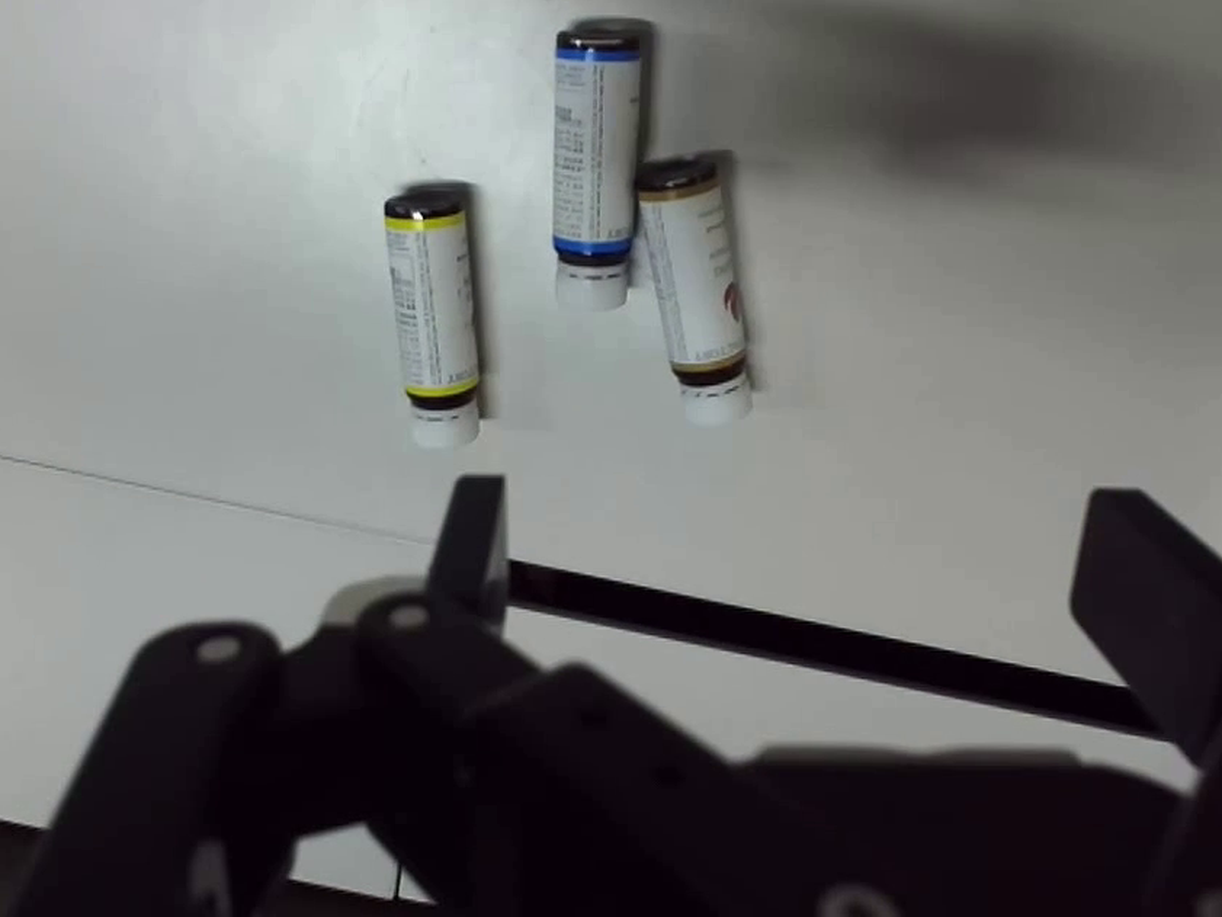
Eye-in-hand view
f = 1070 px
Is the width of the brown-banded bottle at [699, 278] shorter than 1 centimeter? Format: JSON
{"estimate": false}
Would a person carrying the brown-banded bottle at [699, 278] over to the yellow-banded bottle at [433, 303] have to move it toward the right or the left side of the photo? Format: JSON
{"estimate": "left"}
With an aperture of 4 centimeters, is the gripper wide enough for the yellow-banded bottle at [433, 303]? Format: JSON
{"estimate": true}
